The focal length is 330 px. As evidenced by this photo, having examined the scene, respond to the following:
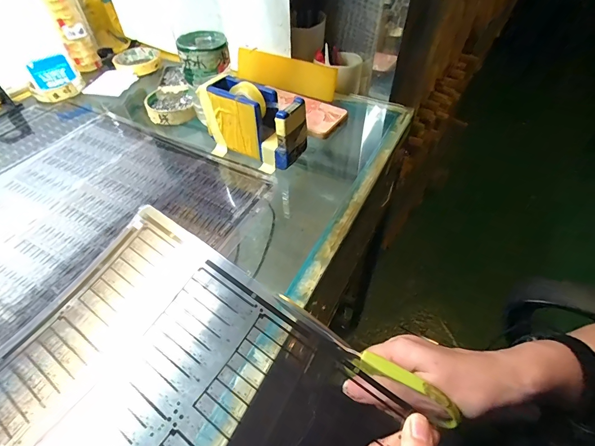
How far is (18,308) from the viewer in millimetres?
302

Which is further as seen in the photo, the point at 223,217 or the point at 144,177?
the point at 144,177

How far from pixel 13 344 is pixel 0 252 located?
12.4 cm

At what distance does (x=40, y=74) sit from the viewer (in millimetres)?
554

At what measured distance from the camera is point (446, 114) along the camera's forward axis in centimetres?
115.9

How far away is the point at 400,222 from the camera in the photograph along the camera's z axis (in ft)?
4.534

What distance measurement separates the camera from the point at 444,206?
1.388 meters

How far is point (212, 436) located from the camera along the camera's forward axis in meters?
0.234

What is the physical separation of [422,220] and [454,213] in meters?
0.166

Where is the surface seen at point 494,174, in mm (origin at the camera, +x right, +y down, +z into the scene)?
(930, -232, 1563)

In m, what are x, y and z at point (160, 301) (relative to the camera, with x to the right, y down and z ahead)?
(-0.120, 0.069, 0.289)

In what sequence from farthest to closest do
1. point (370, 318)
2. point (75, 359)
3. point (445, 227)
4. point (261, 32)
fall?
point (445, 227)
point (370, 318)
point (261, 32)
point (75, 359)

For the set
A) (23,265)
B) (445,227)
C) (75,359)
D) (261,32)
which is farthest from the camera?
(445,227)

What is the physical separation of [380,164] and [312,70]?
219 mm

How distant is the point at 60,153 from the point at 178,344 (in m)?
0.360

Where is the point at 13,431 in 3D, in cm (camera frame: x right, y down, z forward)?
(-20.3, 14.9, 23.7)

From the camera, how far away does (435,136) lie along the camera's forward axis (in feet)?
3.800

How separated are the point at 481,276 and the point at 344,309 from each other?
0.599 m

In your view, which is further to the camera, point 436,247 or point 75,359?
point 436,247

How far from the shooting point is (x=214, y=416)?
24.1cm

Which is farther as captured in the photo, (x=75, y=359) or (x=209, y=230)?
(x=209, y=230)

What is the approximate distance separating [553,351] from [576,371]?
1.8 centimetres

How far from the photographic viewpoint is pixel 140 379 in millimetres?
256
